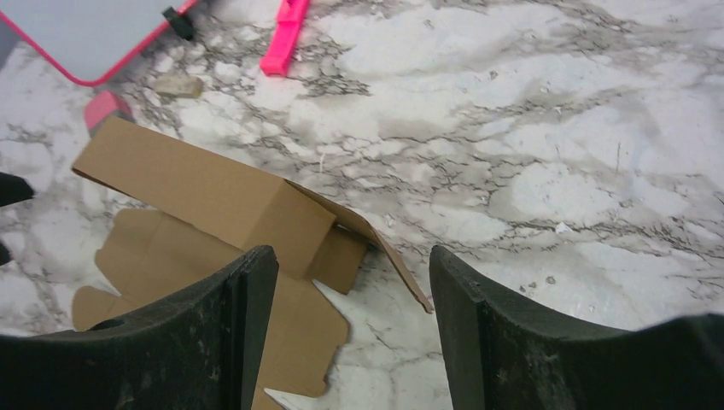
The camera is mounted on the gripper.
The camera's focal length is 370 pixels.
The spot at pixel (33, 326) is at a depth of 14.5 in.
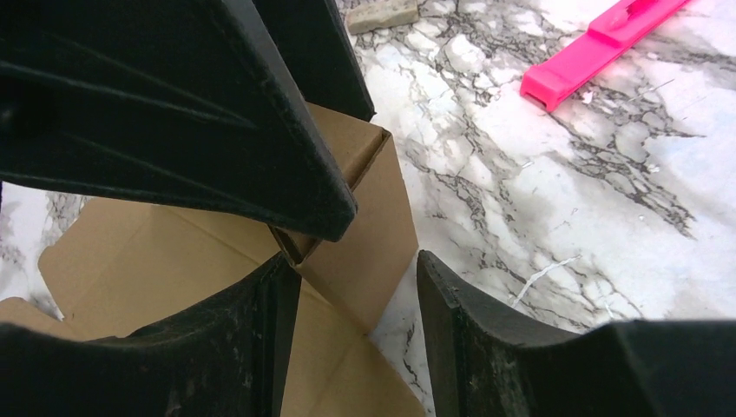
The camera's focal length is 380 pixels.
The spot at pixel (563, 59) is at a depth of 8.6 in.
